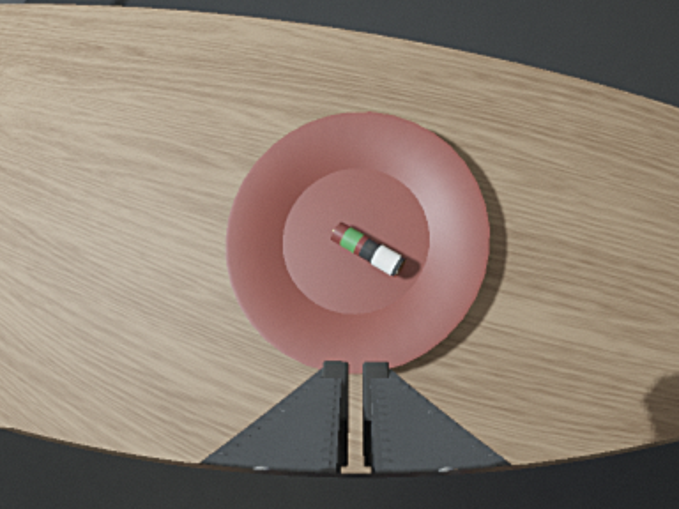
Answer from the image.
lens-to-battery at (368, 250) distance: 31.5 cm
spatial distance the battery at (368, 250) to the plate at (381, 202): 3.9 cm
viewer distance to the plate at (381, 202): 33.3 cm
distance camera to the point at (39, 106): 42.8 cm
straight-line distance the point at (575, 96) to the point at (522, 285): 14.9 cm
viewer distance to the point at (170, 260): 36.3 cm
viewer distance to the point at (665, 287): 28.6 cm
